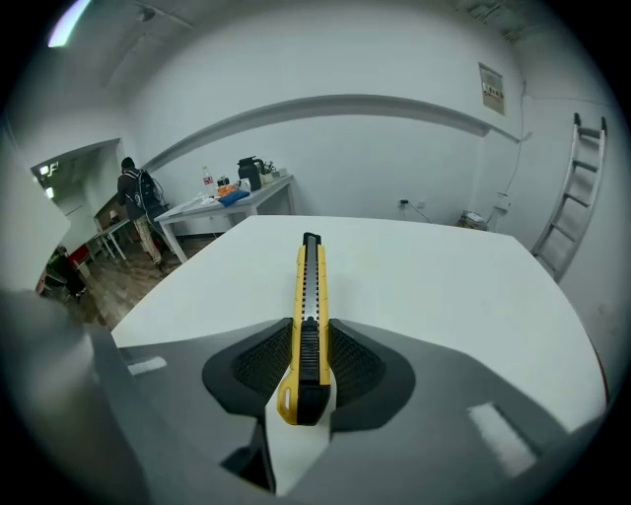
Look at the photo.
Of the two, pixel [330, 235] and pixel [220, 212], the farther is pixel [220, 212].
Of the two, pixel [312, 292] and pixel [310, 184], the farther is pixel [310, 184].
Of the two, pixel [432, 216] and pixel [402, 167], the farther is pixel [432, 216].
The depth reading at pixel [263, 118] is 1.20 m.
